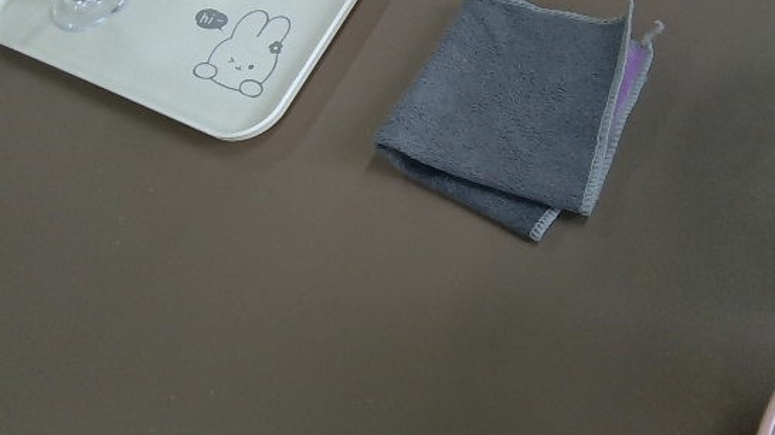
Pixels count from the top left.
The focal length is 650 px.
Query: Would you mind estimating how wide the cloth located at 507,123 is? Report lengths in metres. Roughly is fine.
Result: The cloth located at 507,123: about 0.12 m.
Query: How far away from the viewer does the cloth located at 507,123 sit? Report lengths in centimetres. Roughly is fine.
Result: Depth: 37 cm.
